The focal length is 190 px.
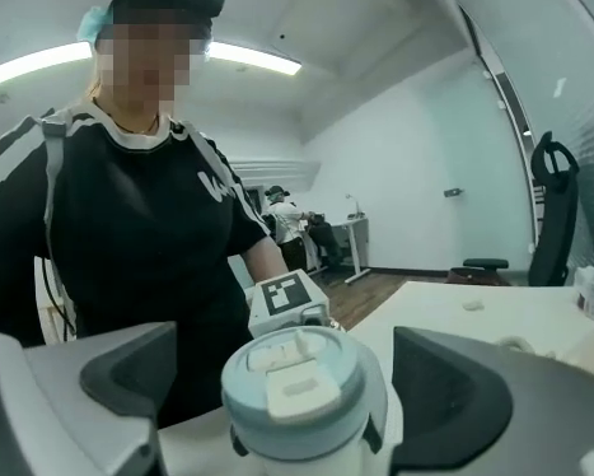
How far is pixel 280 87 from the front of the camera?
9.050ft

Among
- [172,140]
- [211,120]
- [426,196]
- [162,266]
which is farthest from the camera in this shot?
[211,120]

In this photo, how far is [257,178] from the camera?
127.96 inches

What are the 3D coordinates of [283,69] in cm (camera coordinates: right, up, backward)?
(-12.2, 202.1, -185.0)

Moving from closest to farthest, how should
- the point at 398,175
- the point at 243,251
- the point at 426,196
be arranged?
the point at 243,251 < the point at 426,196 < the point at 398,175

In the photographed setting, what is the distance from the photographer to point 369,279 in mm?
2751

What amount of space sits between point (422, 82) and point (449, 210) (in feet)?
5.15

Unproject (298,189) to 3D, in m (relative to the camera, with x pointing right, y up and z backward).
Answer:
(0.033, 0.970, -3.726)

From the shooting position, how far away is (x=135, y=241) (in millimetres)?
216

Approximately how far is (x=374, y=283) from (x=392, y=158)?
173.2cm

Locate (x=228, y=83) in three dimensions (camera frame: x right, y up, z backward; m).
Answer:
(-1.028, 2.447, -2.401)

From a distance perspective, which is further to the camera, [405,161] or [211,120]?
[211,120]

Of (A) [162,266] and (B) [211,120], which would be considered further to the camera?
(B) [211,120]

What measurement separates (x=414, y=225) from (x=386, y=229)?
1.484 feet

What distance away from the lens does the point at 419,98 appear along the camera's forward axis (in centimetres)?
184.7

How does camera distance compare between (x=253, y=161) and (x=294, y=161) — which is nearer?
(x=253, y=161)

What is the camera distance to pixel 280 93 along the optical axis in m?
2.92

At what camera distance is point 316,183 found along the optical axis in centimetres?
382.8

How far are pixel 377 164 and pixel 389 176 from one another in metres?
0.27

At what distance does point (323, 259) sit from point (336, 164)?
1.70 metres

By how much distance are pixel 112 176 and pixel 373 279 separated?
9.750 ft

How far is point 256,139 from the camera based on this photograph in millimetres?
3225

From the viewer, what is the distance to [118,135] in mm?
206
